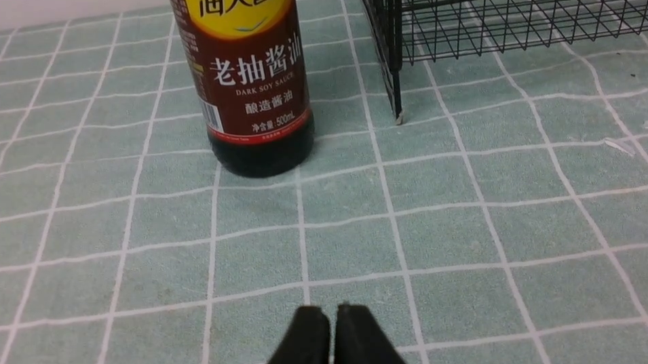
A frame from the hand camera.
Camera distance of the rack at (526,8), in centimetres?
Around 45.6 cm.

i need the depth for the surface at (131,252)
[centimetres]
30.1 cm or so.

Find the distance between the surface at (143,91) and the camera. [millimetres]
About 417 mm.

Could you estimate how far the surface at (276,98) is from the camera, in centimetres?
The depth is 29.9 cm.

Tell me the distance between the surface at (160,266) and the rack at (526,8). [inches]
About 12.9 in.

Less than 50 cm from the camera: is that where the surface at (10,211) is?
yes

